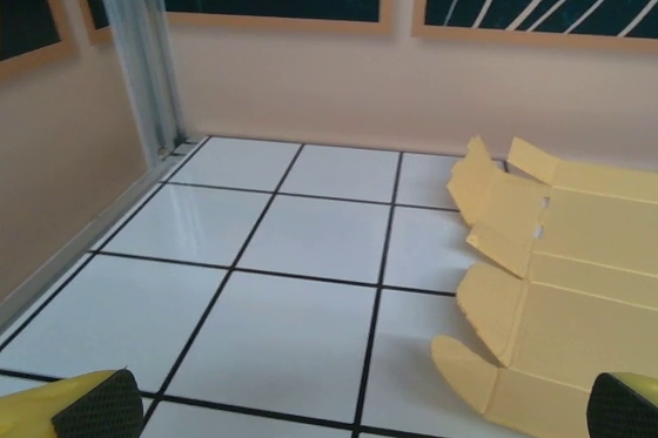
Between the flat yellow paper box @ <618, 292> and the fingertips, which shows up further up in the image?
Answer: The flat yellow paper box @ <618, 292>.
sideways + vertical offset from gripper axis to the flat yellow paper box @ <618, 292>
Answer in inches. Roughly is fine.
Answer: Right: 7 in; down: 4 in.
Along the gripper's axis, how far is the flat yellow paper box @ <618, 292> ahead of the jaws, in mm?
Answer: 178 mm.
